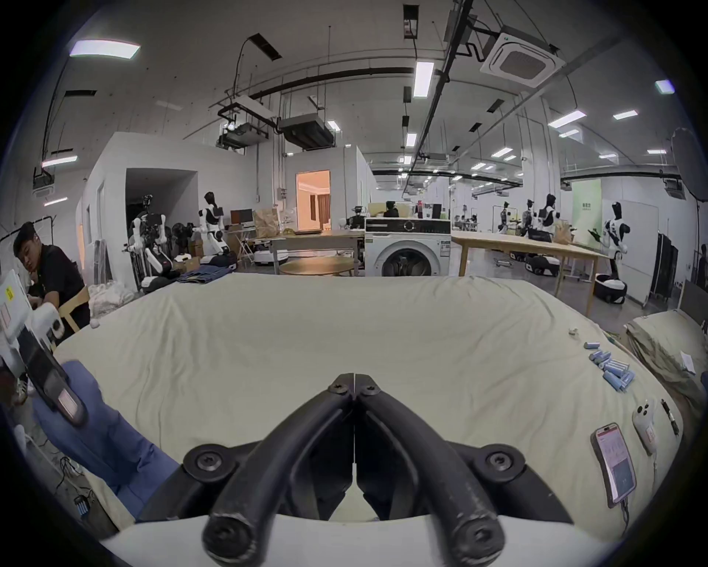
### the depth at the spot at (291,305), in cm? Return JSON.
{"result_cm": 67.9}

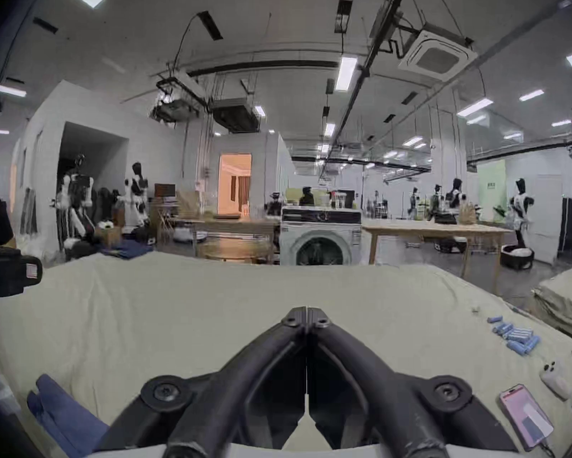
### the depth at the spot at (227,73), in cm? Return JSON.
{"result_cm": 527.1}

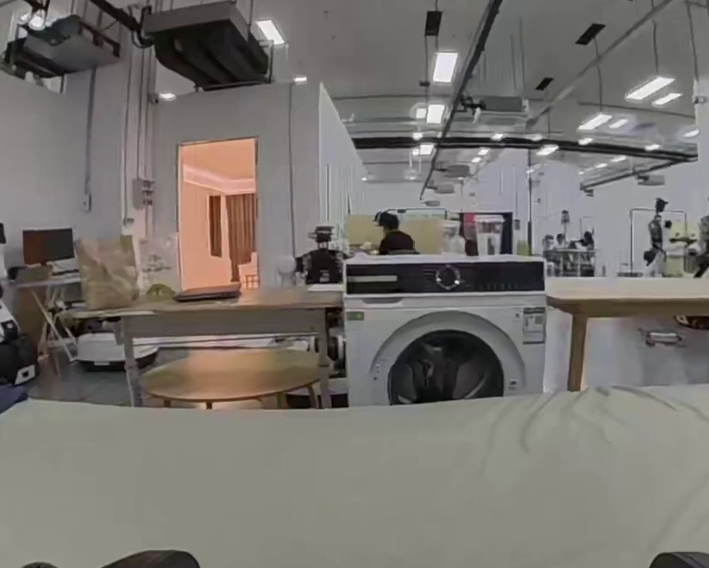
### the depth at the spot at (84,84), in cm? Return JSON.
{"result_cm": 562.6}

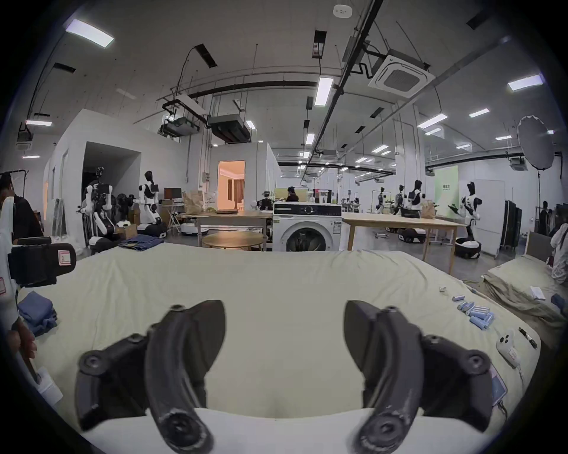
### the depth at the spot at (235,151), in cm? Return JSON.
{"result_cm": 600.9}

